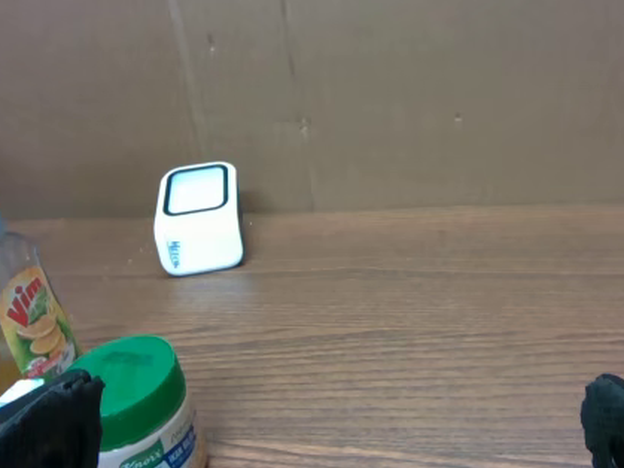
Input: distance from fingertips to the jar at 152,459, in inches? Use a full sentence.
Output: The gap from the gripper tips to the jar at 152,459 is around 9 inches.
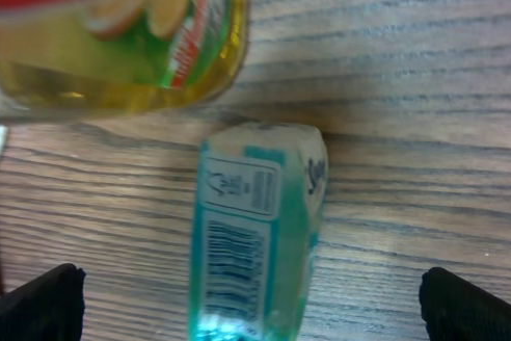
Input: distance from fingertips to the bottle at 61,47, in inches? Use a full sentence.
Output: The gap from the gripper tips to the bottle at 61,47 is around 3 inches.
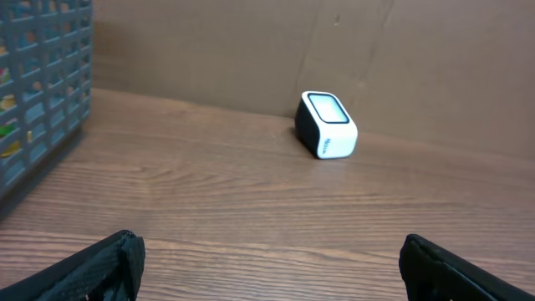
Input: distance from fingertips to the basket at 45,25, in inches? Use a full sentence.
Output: The gap from the gripper tips to the basket at 45,25 is around 12 inches.
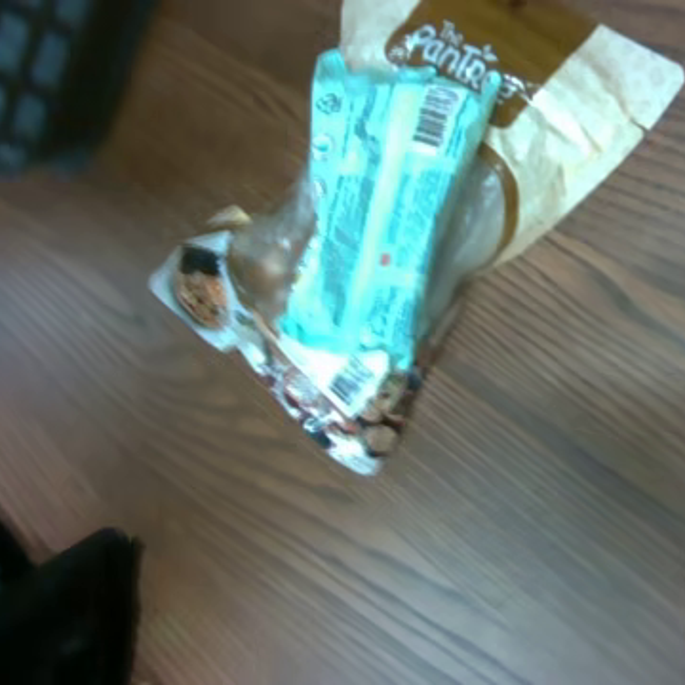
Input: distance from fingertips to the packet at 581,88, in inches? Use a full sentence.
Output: The gap from the gripper tips to the packet at 581,88 is around 8 inches.
